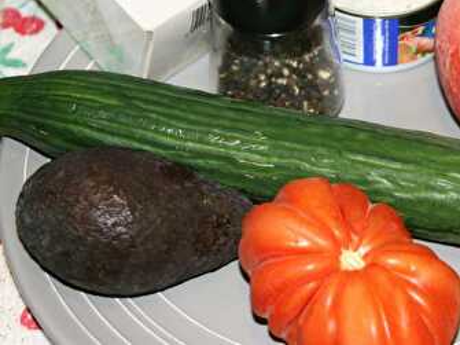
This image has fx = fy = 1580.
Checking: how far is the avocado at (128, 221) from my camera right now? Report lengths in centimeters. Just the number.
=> 78
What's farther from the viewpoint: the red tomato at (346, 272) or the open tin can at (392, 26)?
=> open tin can
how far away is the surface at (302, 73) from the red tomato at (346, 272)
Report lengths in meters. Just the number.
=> 0.15
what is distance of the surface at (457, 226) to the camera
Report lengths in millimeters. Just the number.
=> 801
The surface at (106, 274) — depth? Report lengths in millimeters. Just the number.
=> 781
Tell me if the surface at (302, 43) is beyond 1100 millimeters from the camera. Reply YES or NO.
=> NO
